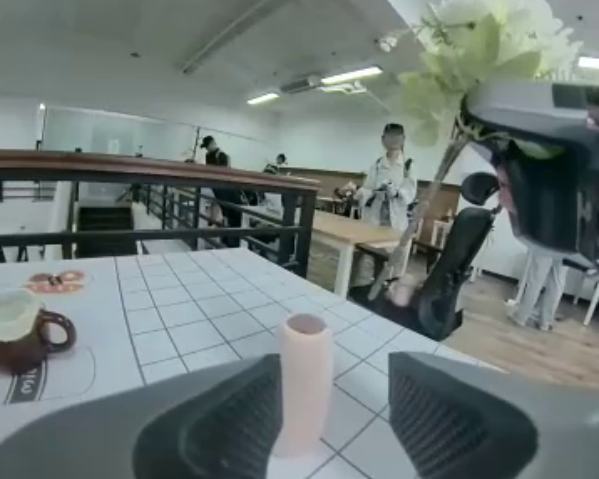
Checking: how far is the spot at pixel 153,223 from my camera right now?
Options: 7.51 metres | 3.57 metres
3.57 metres
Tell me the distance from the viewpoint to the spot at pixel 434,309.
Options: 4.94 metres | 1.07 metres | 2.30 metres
1.07 metres
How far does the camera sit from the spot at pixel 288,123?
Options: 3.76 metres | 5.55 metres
5.55 metres
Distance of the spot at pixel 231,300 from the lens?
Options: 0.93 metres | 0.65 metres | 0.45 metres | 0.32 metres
0.45 metres
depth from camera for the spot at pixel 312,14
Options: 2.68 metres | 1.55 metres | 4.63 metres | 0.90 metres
2.68 metres
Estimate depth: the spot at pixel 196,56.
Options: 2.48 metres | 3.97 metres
3.97 metres
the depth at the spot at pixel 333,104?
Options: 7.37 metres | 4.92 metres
4.92 metres
